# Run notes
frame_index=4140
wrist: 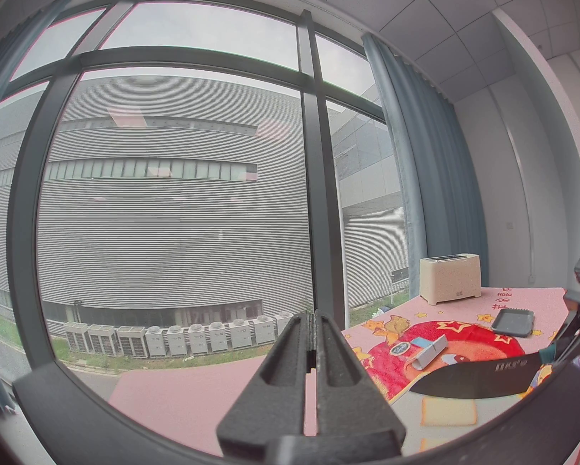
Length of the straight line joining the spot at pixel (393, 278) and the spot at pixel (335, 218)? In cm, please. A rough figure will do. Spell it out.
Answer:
sixty-five centimetres
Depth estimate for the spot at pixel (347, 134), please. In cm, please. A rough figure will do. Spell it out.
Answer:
one hundred two centimetres
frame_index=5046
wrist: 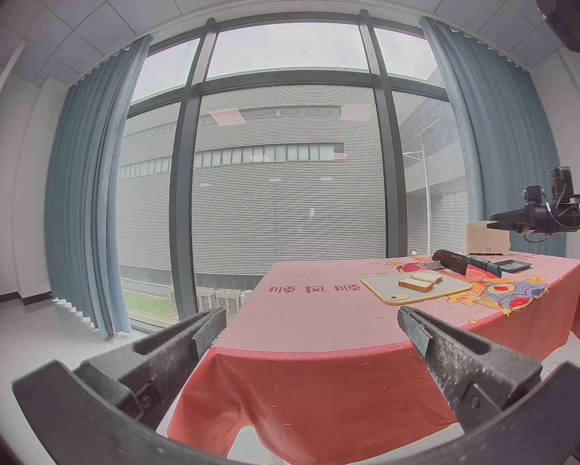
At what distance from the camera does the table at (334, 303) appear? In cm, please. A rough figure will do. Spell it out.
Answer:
thirty-seven centimetres
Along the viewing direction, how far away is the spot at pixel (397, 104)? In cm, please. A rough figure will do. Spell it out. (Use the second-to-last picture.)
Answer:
ninety-six centimetres
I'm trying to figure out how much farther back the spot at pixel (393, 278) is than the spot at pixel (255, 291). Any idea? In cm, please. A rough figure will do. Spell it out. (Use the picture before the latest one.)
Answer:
twenty-nine centimetres
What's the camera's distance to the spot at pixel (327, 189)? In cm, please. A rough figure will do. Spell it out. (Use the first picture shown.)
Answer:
eighty centimetres
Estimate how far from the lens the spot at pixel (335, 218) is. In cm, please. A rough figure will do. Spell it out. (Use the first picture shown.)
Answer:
eighty-one centimetres
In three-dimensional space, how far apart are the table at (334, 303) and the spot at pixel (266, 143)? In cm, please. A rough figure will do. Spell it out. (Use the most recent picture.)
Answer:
one hundred eleven centimetres
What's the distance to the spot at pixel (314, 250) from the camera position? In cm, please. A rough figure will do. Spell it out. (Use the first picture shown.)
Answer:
eighty-nine centimetres
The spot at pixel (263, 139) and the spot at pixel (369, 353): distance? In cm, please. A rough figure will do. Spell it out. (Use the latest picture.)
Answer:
one hundred twenty-six centimetres
